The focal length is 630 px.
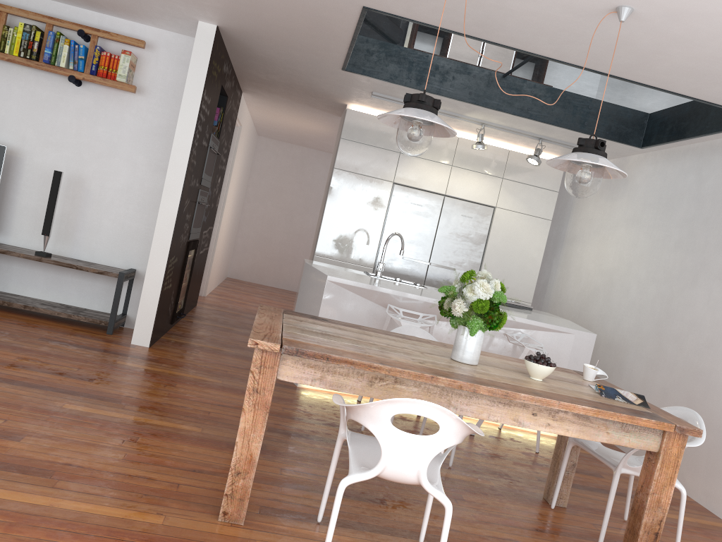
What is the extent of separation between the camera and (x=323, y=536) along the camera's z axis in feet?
8.21

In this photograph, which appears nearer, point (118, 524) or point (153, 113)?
point (118, 524)

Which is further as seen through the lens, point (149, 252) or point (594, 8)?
point (149, 252)

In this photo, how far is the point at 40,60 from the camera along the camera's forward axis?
16.3 feet

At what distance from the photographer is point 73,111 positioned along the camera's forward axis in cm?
516

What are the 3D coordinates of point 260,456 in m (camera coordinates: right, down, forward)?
(-0.51, 0.94, 3.18)

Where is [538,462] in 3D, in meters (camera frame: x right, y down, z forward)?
(1.18, 1.27, 4.16)

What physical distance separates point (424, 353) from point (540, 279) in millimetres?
4741

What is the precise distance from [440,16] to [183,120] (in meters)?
2.18

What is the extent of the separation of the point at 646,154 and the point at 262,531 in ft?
15.7

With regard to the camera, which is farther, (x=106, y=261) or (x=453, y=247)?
(x=453, y=247)

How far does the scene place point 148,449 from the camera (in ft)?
9.65

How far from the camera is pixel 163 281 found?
482 centimetres

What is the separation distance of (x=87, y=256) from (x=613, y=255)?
15.3 feet

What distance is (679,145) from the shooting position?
5.12 metres

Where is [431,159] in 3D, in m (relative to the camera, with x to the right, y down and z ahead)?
(0.74, -1.15, 6.50)

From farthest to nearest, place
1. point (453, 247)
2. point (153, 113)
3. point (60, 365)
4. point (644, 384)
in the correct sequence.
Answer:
point (453, 247) > point (153, 113) > point (644, 384) > point (60, 365)

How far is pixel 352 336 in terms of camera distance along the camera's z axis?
2.92m

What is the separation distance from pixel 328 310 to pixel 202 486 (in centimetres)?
204

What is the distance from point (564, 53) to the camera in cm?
365

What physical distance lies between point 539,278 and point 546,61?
123 inches

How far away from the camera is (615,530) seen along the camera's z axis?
3272mm

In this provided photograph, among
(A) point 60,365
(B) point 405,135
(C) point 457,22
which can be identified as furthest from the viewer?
(A) point 60,365
